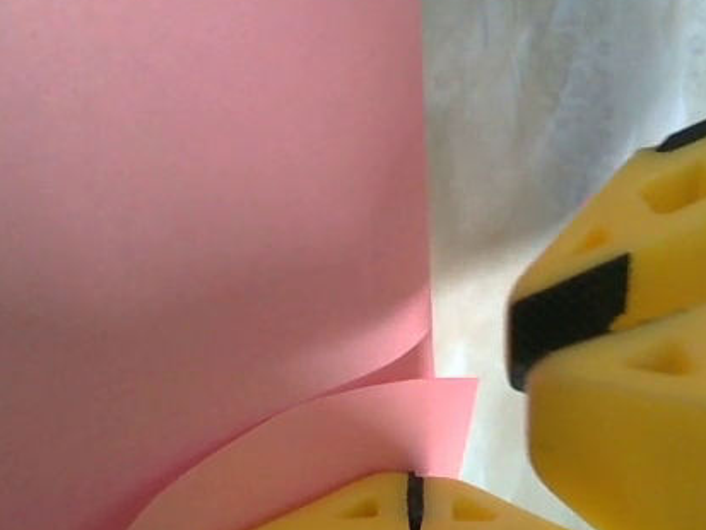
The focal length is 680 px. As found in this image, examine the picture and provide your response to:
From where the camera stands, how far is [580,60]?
122mm

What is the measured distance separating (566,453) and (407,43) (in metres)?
0.053

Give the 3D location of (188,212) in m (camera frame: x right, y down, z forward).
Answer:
(-0.016, -0.005, 0.066)

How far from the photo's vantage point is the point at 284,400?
0.262 feet

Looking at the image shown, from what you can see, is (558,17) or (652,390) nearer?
(652,390)

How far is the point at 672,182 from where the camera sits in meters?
0.088

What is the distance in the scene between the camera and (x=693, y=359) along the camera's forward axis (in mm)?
60

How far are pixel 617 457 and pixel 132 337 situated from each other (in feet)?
0.155

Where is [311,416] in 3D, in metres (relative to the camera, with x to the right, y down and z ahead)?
(-0.005, 0.018, 0.080)

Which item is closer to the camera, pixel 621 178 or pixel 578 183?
pixel 621 178

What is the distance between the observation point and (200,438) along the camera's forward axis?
72mm

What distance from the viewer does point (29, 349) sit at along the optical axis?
58 mm

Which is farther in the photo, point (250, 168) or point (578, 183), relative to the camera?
point (578, 183)

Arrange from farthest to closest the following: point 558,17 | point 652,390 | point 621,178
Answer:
point 558,17 > point 621,178 > point 652,390

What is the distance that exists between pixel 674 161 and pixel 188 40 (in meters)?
0.065

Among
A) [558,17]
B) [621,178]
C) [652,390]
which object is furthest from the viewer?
[558,17]

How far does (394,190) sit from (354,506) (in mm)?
40

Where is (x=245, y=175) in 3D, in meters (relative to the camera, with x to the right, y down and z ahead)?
(-0.011, -0.009, 0.071)

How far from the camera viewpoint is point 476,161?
10.2 cm

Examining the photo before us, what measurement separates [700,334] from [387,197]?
42 millimetres

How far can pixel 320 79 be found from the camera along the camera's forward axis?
7.6 cm

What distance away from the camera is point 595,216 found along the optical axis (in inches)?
3.44
